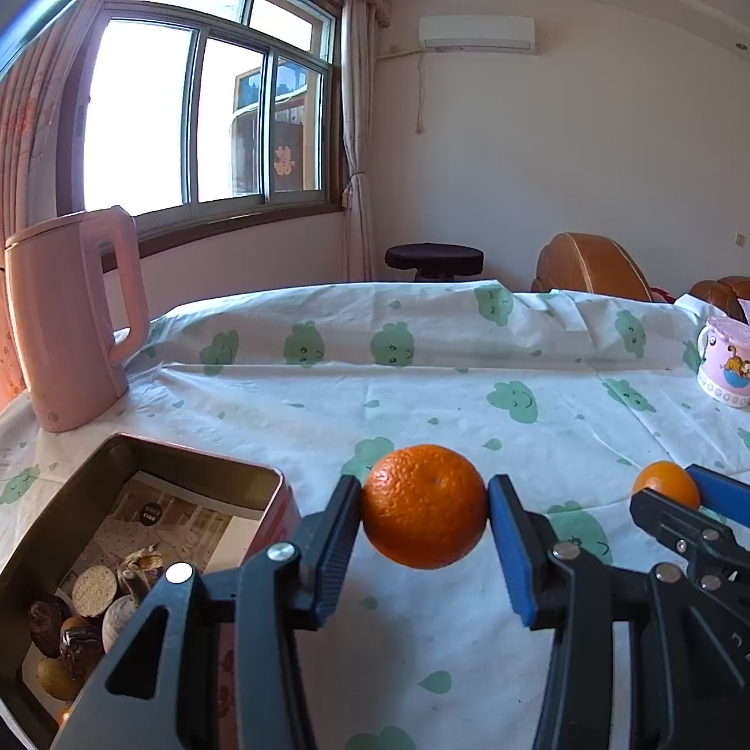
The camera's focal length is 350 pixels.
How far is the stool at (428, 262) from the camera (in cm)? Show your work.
Physical size ≈ 56.6 cm
Opposite edges: (385, 262), (483, 262)
Size in pixels = 483 - 385 = 98 px
Depth = focal length * physical size / size in pixels = 350 * 56.6 / 98 = 202.1 cm
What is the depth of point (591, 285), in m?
1.14
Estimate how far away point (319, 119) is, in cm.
162.5
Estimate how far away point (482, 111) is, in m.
1.78
